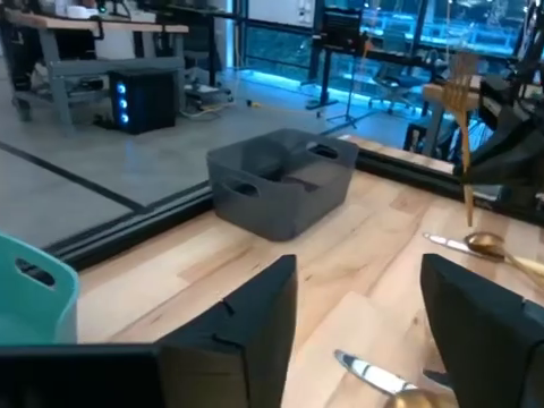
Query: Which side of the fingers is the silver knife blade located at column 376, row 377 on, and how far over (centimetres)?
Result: Right: 3.0 cm.
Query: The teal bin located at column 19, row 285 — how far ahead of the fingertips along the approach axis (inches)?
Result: 5.5 in.
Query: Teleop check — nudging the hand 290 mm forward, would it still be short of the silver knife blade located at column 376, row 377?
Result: No.
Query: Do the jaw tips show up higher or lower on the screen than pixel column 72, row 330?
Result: Higher.
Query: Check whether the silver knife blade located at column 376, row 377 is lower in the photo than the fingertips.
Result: Yes.
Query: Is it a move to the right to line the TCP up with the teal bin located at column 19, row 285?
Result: No.
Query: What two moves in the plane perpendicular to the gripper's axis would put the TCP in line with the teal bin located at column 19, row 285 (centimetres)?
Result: Left: 24.2 cm; down: 9.3 cm.
